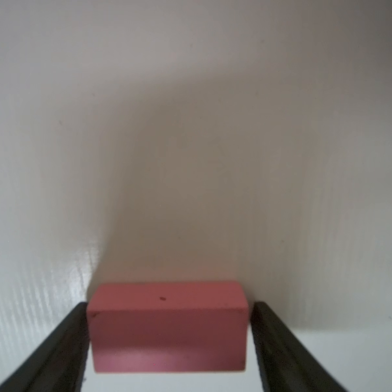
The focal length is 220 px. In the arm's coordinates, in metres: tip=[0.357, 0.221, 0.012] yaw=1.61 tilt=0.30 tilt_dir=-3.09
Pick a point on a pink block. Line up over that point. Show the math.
Pink block: at (167, 326)
Spot straight below the gripper: (167, 319)
Gap right in the picture ≈ -0.001 m
Gap up in the picture ≈ 0.008 m, after correcting for the viewing angle (in raw pixels, the point is below the landing spot)
Picture right, in the arm's axes = (cos(yaw), sin(yaw)) = (cos(1.61), sin(1.61)) = (-0.039, 0.999)
Picture up, in the arm's axes = (-sin(yaw), cos(yaw)) = (-0.999, -0.039)
Move = gap right × picture right + gap up × picture up = -0.001 × (-0.039, 0.999) + 0.008 × (-0.999, -0.039) = (-0.008, -0.001) m
New position = tip + move = (0.357, 0.221) + (-0.008, -0.001) = (0.349, 0.220) m
Length of the move = √((-0.008)² + (-0.001)²) = 0.008 m
Lined up before the move (within 0.02 m)? 0.008 < 0.02, so yes
